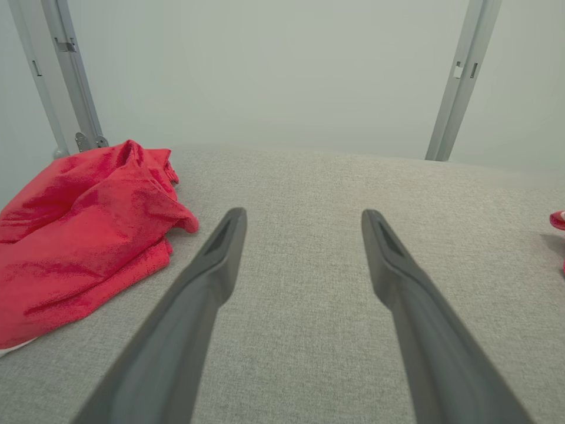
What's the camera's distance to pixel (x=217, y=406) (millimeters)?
183
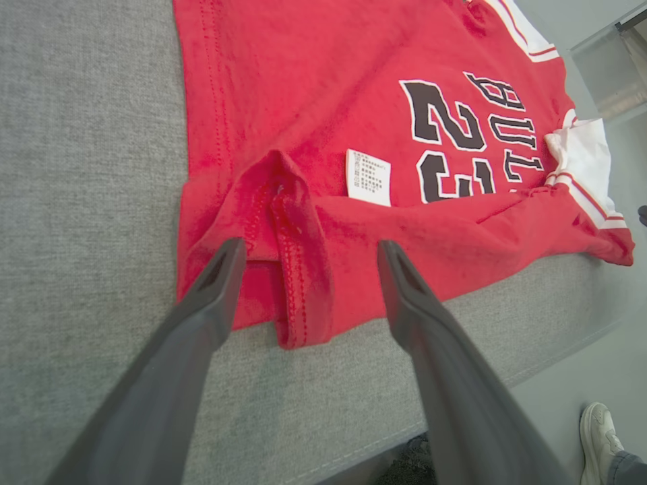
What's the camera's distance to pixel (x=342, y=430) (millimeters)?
162
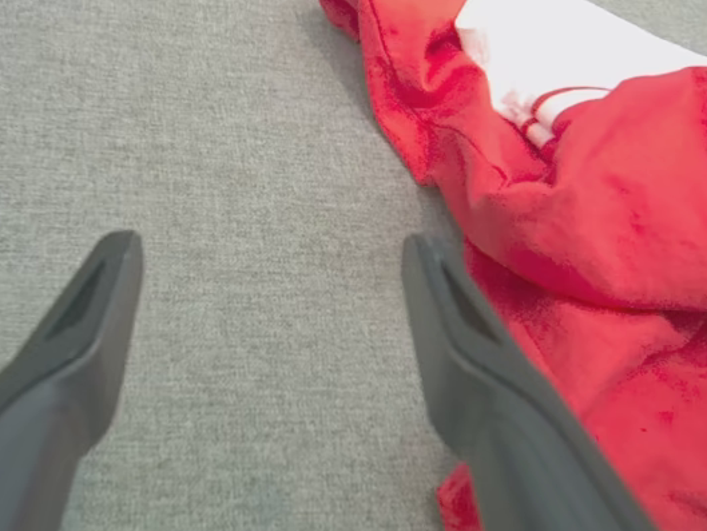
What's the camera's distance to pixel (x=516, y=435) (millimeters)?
76
